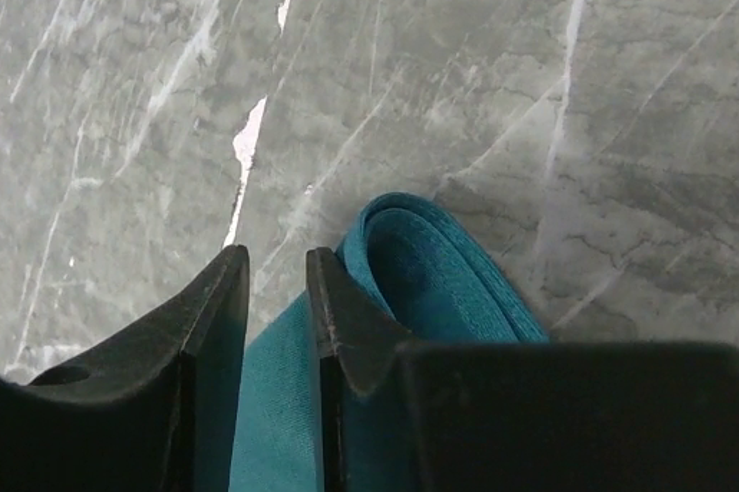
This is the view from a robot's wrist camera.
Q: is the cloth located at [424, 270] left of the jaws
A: no
